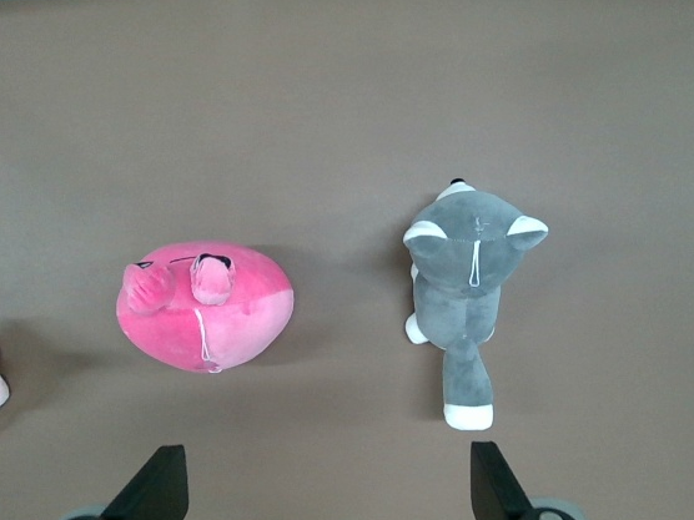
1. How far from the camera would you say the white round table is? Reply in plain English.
There isn't a white round table in this view.
2. Point to the wolf.
(469, 293)
3. How far from the camera would you say the pink toy is? Reply in plain English.
Roughly 44.8 cm from the viewpoint.
